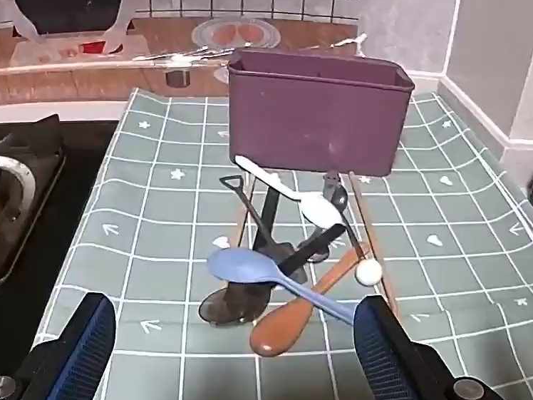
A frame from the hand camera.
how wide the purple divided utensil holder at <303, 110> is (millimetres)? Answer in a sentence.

In reality, the purple divided utensil holder at <303, 110> is 180 mm wide.

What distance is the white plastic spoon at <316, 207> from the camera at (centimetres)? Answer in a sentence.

The white plastic spoon at <316, 207> has a depth from the camera of 39.8 cm.

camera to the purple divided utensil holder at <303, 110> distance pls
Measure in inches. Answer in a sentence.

In camera coordinates, the purple divided utensil holder at <303, 110> has a depth of 16.8 in.

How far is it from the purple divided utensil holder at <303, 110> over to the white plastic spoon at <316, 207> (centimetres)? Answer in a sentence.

The direct distance between the purple divided utensil holder at <303, 110> and the white plastic spoon at <316, 207> works out to 9.8 cm.

